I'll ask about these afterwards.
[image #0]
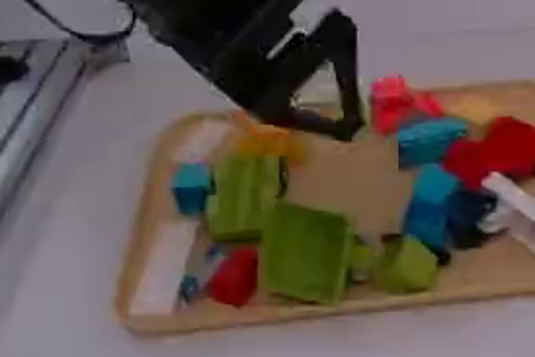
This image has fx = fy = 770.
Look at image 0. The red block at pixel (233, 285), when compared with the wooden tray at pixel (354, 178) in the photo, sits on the left.
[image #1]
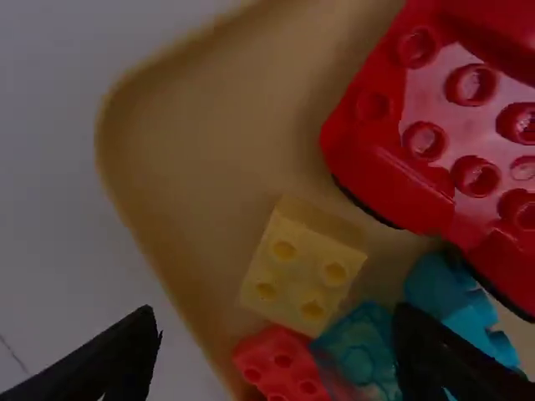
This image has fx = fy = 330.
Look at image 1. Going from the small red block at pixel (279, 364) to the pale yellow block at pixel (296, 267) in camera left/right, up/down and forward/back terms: 0.005 m to the right, 0.044 m up and 0.023 m back.
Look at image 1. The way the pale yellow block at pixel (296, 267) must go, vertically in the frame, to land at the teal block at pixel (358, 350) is down.
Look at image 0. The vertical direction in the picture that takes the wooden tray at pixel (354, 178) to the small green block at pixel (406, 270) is down.
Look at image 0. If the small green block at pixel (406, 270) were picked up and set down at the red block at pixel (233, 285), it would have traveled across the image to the left.
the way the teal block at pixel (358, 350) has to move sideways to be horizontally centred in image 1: left.
